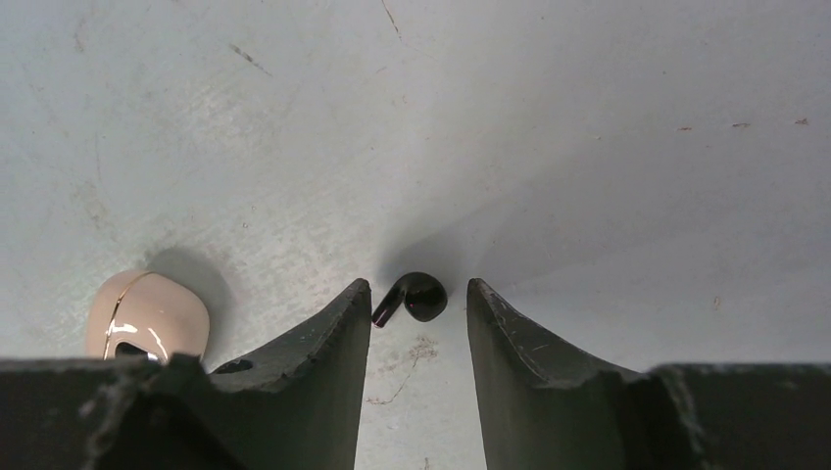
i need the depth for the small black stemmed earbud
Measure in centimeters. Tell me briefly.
The small black stemmed earbud is at a depth of 15 cm.

